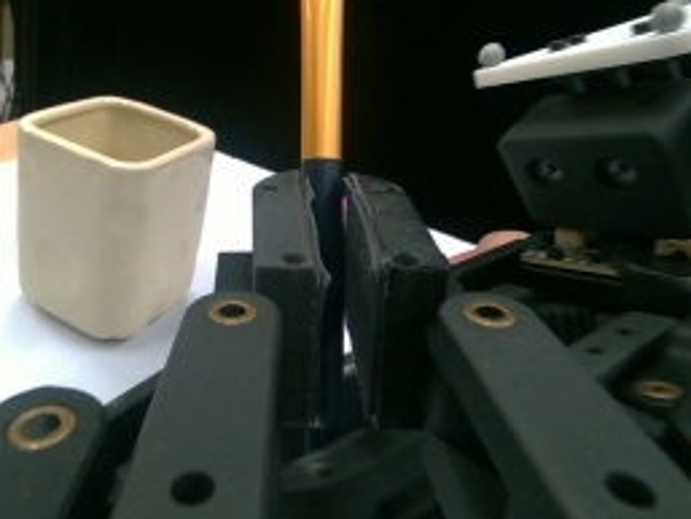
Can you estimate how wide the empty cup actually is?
about 97 millimeters
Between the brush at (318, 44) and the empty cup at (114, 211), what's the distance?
about 187 millimeters
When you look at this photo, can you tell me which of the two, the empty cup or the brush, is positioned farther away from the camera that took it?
the empty cup
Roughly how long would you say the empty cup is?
about 138 millimeters
